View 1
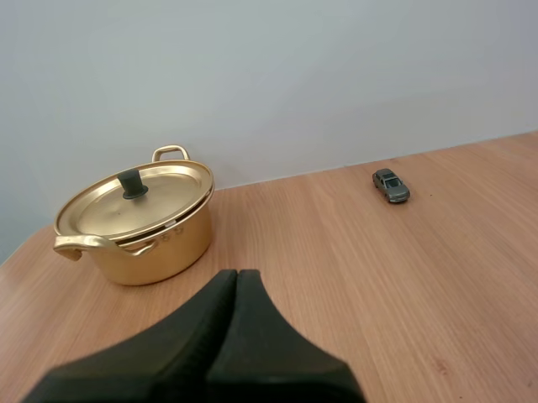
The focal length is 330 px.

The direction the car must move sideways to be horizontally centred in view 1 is left.
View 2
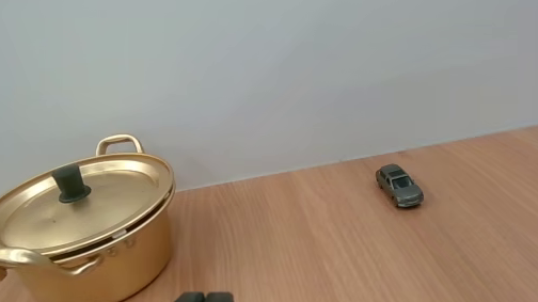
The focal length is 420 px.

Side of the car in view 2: right.
